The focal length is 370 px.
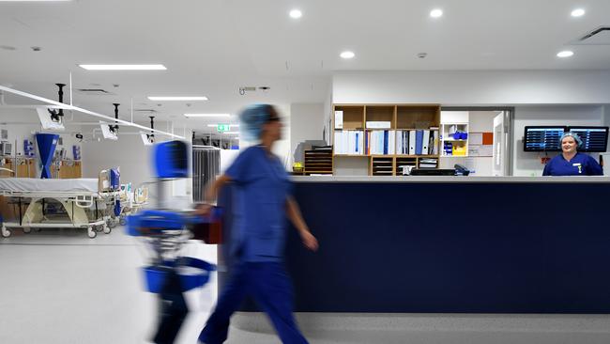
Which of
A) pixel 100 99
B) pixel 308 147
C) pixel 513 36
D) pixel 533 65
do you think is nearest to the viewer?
pixel 513 36

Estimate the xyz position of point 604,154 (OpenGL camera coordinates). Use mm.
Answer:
(4895, 283, -5984)

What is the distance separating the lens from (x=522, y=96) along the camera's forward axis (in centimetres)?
602

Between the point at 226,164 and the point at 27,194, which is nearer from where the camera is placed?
the point at 226,164

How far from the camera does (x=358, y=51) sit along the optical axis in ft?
16.8

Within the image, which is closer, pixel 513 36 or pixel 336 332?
pixel 336 332

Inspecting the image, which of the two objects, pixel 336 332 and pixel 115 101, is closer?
pixel 336 332

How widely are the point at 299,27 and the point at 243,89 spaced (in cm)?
401

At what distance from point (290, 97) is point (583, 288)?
700 centimetres

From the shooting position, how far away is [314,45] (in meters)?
4.93

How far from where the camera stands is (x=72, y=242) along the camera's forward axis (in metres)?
6.19

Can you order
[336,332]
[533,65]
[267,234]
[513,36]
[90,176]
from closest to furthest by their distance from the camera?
[267,234]
[336,332]
[513,36]
[533,65]
[90,176]

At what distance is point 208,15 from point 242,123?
293 centimetres

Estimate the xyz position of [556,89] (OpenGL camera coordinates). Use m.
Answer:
(4.13, 1.34, -6.00)

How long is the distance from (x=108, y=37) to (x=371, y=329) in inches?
191

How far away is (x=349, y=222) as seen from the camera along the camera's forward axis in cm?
262

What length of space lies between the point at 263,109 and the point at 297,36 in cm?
303

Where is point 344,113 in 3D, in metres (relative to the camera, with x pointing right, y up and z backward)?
(0.69, 1.01, -6.34)

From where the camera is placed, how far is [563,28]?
4230 millimetres

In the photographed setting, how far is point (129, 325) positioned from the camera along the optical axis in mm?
2740

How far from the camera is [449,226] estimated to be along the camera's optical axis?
2.62 m

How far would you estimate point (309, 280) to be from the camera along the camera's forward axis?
2619mm

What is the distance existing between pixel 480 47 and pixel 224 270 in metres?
4.39
